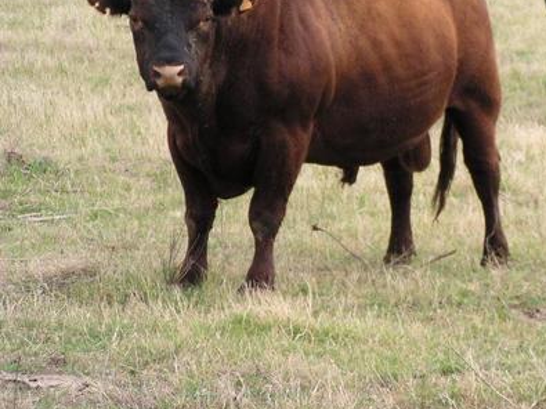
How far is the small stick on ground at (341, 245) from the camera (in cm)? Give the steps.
Endpoints: (311, 224), (369, 264)
Actual size ≈ 36.5 cm
Apparent size = √((369 - 311)² + (264 - 224)²) = 70 px
Focal length ≈ 2900 px
Depth = focal length × actual size / apparent size = 2900 × 36.5 / 70 = 1512.1 cm
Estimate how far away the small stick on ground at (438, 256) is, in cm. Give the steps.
Endpoints: (423, 264), (457, 249)
Actual size ≈ 19.2 cm
Apparent size = √((457 - 423)² + (264 - 249)²) = 37 px
Depth = focal length × actual size / apparent size = 2900 × 19.2 / 37 = 1504.9 cm
